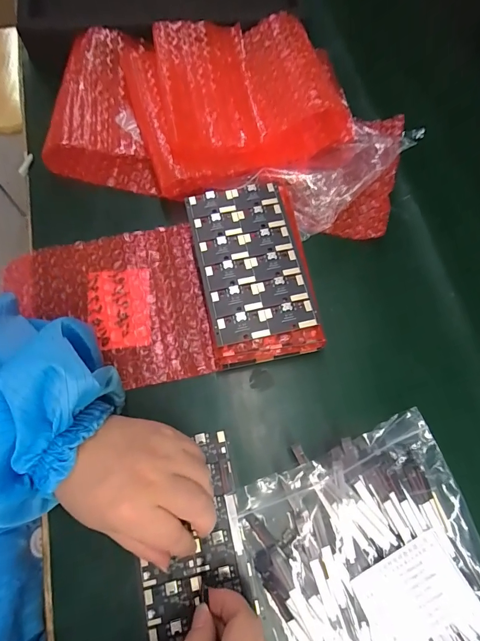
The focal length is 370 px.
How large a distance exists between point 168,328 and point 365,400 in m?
0.175

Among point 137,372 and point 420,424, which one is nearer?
point 420,424

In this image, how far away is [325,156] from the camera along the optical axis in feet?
1.189

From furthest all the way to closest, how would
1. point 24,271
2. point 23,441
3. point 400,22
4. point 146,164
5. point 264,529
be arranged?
point 400,22 > point 146,164 > point 24,271 > point 264,529 > point 23,441

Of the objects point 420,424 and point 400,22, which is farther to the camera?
point 400,22

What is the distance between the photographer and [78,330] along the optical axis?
248mm

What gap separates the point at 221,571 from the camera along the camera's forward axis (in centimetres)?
24.0

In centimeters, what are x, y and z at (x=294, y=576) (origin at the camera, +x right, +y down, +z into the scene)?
(3.6, 16.6, 22.5)

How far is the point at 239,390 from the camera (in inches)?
11.31

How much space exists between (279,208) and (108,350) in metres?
0.182

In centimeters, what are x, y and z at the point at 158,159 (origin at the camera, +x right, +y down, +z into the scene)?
(-7.2, -14.2, 34.0)

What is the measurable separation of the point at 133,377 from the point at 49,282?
0.114 metres

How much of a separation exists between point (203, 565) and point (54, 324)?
0.187 m

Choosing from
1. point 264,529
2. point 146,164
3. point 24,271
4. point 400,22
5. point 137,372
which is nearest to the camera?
point 264,529

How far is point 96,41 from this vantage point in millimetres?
386

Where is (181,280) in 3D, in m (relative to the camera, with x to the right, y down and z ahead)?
(-0.050, -0.033, 0.321)

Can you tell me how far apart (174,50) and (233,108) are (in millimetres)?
82

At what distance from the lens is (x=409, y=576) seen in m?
0.231

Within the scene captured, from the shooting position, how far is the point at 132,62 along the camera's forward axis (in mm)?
374

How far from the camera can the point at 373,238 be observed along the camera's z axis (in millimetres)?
330

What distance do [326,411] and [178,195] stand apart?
23.6 cm

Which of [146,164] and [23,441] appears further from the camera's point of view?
[146,164]

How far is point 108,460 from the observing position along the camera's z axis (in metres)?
0.221
